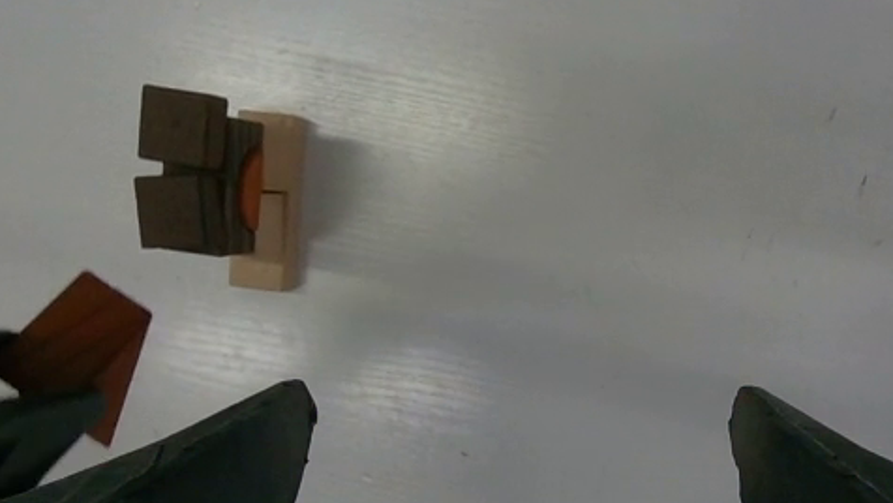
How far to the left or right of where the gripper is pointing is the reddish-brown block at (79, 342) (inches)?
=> 5.6 inches left or so.
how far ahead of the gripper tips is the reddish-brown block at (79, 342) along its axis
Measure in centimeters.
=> 5.8 centimeters or so.
